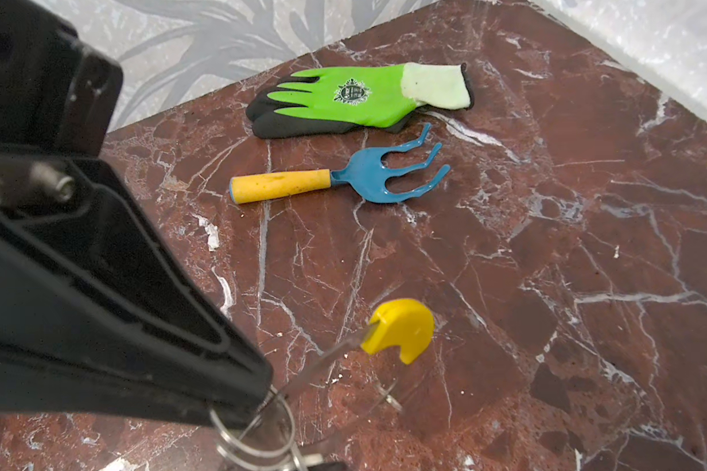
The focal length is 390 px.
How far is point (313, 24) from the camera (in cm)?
56.2
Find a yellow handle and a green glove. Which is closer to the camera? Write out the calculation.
Yellow handle: pixel (256, 187), depth ~ 38.9 cm
Green glove: pixel (336, 98), depth ~ 43.9 cm
Compare the depths: 38.9 < 43.9
Closer: yellow handle
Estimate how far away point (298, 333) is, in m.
0.326
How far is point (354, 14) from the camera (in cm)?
57.0
